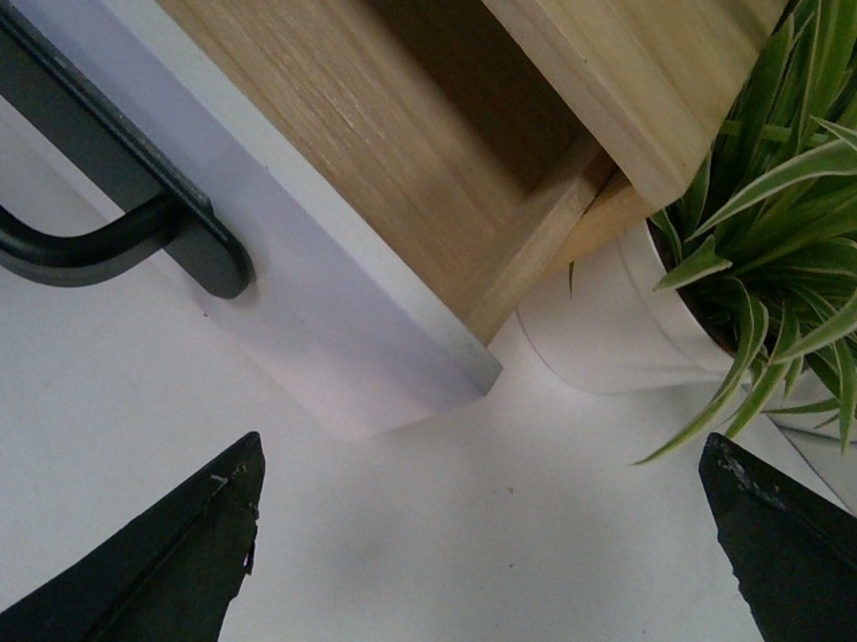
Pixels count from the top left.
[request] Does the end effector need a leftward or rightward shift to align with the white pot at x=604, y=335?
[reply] right
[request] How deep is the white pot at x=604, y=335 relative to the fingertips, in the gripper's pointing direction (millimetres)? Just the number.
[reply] 213
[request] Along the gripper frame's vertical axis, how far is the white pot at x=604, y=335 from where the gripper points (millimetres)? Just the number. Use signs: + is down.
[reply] 103
